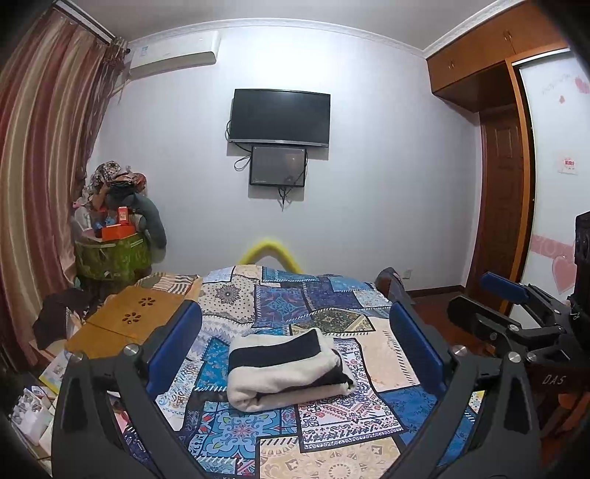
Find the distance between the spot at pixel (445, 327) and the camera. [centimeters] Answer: 148.3
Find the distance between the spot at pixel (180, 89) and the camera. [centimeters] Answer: 140.5
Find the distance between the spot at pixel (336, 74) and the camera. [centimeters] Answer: 151.2
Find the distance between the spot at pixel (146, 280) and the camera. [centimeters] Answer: 99.5
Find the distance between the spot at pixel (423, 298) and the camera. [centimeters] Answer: 200.8
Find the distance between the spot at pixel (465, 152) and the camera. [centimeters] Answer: 178.5
